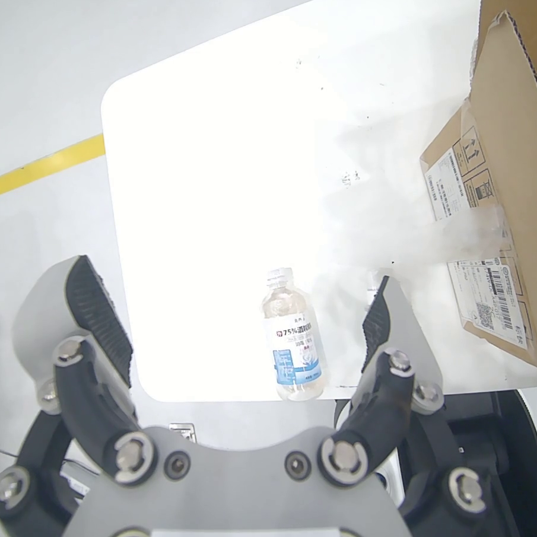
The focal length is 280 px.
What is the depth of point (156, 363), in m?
0.502
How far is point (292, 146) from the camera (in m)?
0.426
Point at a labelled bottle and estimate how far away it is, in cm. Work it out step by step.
Position in the image: (291, 336)
Edge pixels: (277, 268), (306, 400)
Apparent size = √((306 - 277)² + (400 - 268)²) = 135 px
Actual size ≈ 17.8 cm
Distance from the camera = focal length · actual size / apparent size = 280 · 17.8 / 135 = 36.9 cm
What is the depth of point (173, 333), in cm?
49.2
